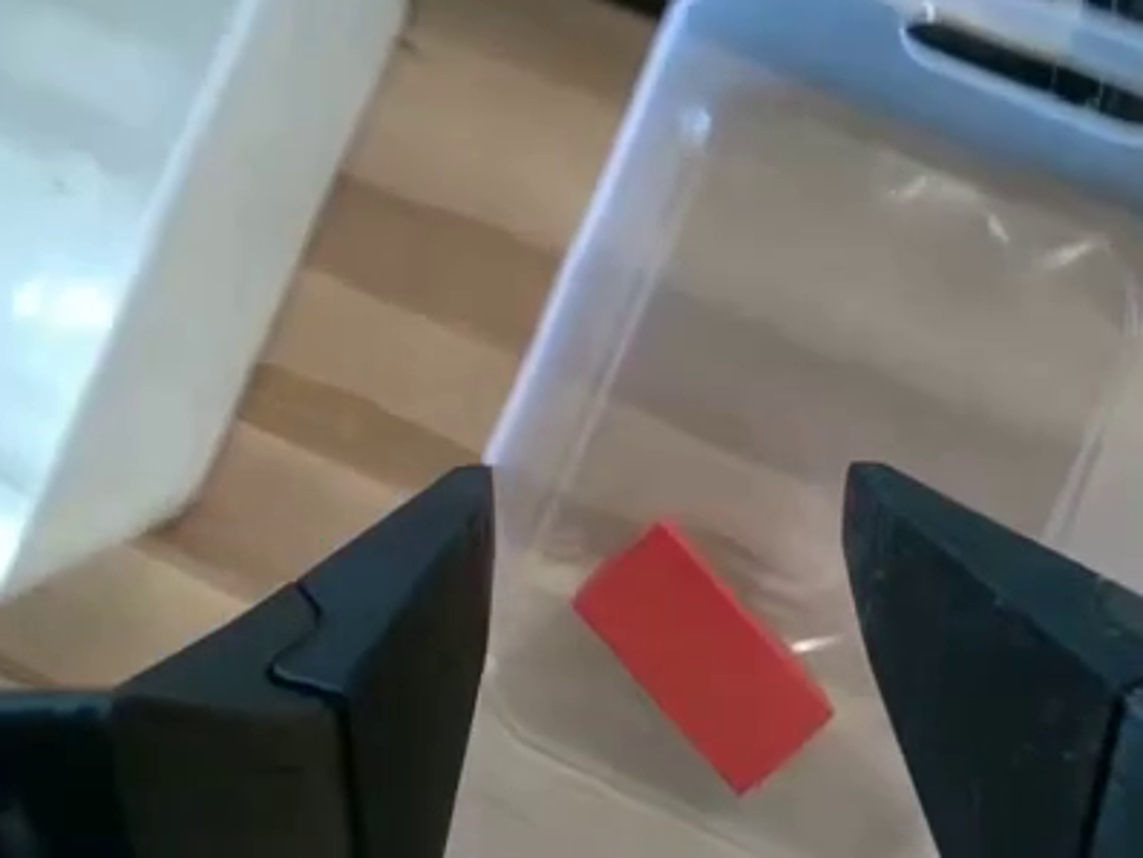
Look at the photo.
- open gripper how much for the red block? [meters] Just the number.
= 0.032
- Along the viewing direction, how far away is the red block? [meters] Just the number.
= 0.226
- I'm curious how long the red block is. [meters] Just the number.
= 0.063
